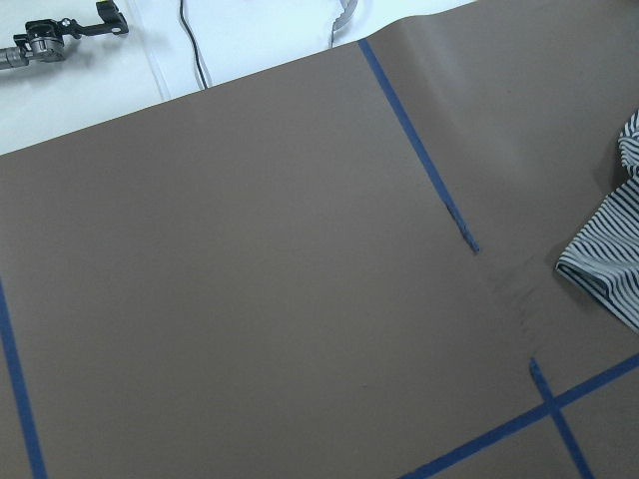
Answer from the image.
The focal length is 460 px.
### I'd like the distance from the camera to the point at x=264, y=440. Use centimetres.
~38.3 cm

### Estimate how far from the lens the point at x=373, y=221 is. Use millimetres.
~444 mm

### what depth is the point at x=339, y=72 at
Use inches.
~19.3 in

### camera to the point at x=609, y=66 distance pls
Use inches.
~20.4 in

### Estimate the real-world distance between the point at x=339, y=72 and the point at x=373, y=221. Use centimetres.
~16.9 cm

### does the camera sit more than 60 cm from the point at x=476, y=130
no

